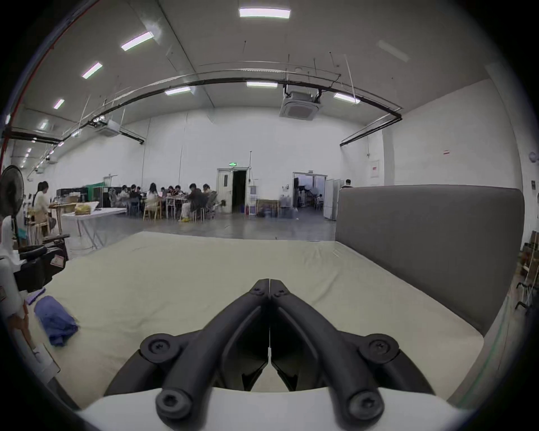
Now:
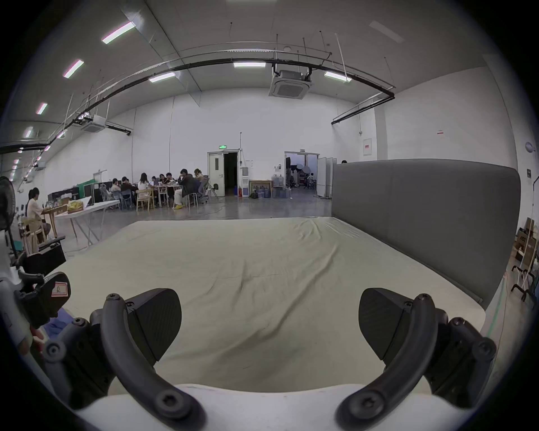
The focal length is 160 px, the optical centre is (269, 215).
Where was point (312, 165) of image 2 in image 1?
[320, 186]
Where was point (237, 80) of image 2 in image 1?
[250, 99]
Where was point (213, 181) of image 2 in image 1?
[221, 197]
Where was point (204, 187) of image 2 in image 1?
[212, 203]
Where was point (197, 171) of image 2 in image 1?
[206, 186]
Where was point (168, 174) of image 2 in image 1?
[177, 187]
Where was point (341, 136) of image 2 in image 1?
[349, 158]
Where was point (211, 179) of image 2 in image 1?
[219, 195]
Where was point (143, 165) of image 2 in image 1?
[154, 175]
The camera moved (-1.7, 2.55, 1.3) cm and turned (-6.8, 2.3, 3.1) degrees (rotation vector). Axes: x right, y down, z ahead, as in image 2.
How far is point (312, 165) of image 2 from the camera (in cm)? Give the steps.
Match in image 1: (320, 186)
Lens distortion: small
Corrected for the turn = (320, 186) rotated by (6.8, -2.3, -3.1) degrees = (312, 164)
Shift in y = 164 − 165 = -1 px, too small to triangulate
Depth ≈ 780.9 cm
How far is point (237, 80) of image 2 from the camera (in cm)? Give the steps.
Match in image 1: (250, 99)
Lens distortion: too large to triangulate
Depth ≈ 531.4 cm
